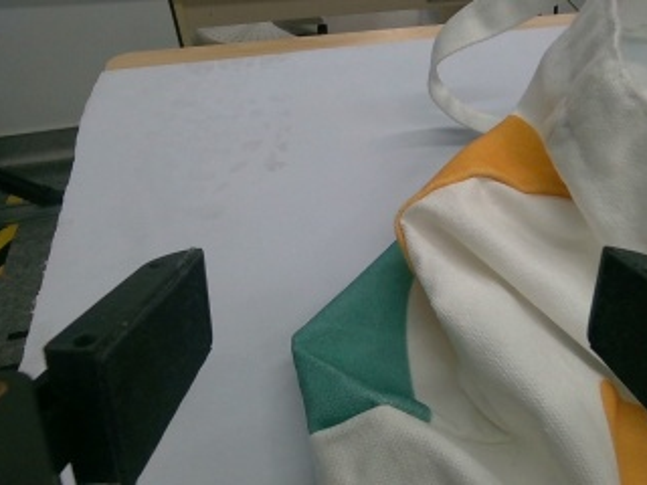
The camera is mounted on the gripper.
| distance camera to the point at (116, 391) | 0.06 m |
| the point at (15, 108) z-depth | 1.28 m |
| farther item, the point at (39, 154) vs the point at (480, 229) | the point at (39, 154) |
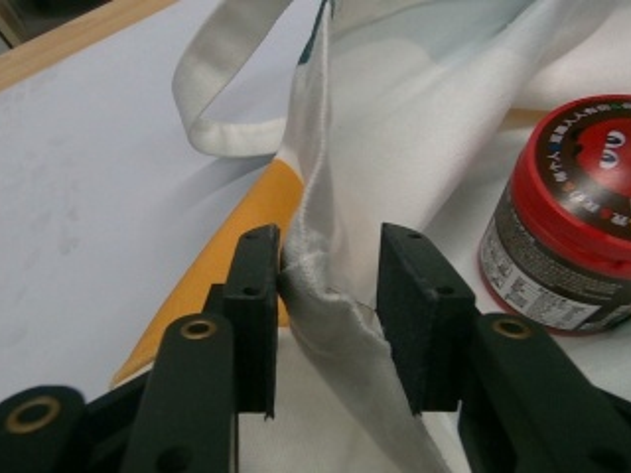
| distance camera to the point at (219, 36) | 0.20 m |
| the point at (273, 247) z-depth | 0.10 m |
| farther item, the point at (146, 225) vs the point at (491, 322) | the point at (146, 225) |
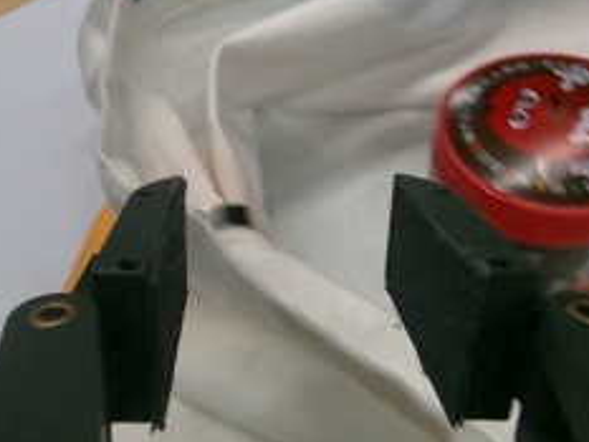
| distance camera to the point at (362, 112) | 0.25 m |
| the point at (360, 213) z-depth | 0.24 m |
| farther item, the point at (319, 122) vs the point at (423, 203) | the point at (319, 122) |
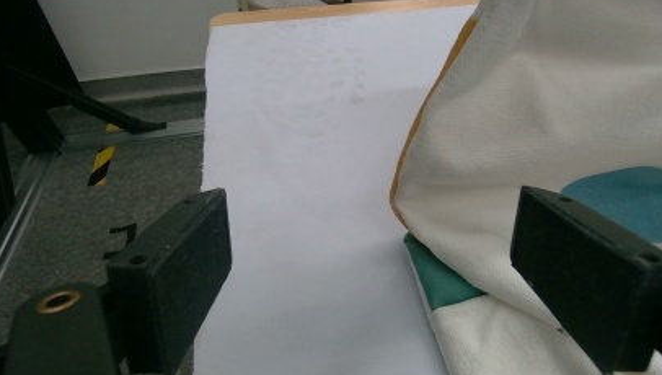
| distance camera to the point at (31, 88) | 1.03 m |
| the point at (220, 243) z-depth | 0.10 m |
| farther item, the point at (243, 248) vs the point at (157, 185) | the point at (157, 185) |
